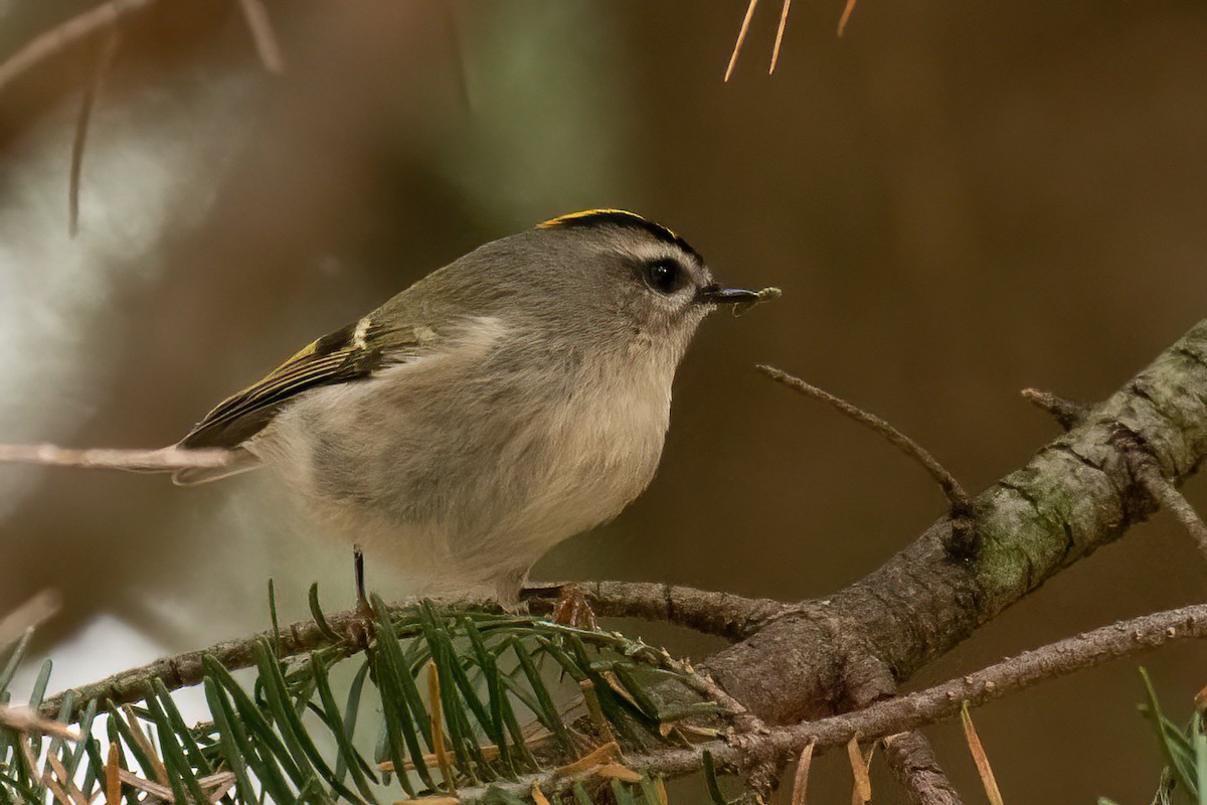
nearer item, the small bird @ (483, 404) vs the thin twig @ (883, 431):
the thin twig
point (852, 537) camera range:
0.264 m
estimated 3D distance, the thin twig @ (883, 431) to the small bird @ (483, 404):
0.061 m
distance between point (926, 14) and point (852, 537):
0.084 m
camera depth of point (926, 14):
0.252 m
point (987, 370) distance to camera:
0.259 m
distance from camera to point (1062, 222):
0.253 m
